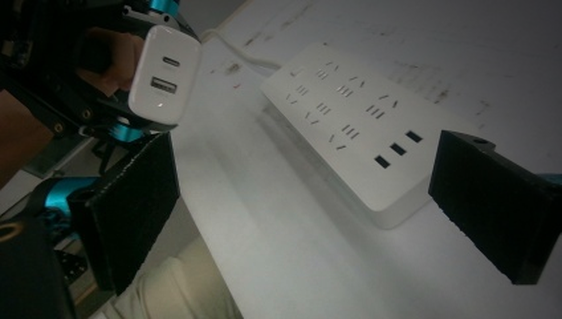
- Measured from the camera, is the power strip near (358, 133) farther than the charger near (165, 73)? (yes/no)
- Yes
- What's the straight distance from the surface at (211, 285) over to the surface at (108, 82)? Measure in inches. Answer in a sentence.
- The real-world distance between the surface at (211, 285) and the surface at (108, 82) is approximately 12in.
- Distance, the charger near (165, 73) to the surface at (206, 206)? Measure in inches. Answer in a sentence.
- The direct distance between the charger near (165, 73) and the surface at (206, 206) works out to 7in.
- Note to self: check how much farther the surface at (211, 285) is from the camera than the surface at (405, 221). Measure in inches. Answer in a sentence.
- The depth of the surface at (211, 285) exceeds that of the surface at (405, 221) by 8in.
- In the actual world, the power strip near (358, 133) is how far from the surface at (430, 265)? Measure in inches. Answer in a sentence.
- As the crow flies, the power strip near (358, 133) to the surface at (430, 265) is 4in.
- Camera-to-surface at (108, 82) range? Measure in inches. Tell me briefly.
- The camera depth at the surface at (108, 82) is 9in.
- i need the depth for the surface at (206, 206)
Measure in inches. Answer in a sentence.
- Judging by eye, the surface at (206, 206) is 12in from the camera.
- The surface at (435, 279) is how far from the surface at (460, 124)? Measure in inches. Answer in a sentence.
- The distance of the surface at (460, 124) from the surface at (435, 279) is about 4in.
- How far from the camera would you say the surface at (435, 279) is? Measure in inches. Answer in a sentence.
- The range from the camera to the surface at (435, 279) is 7in.
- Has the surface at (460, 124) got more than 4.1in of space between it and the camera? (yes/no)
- Yes
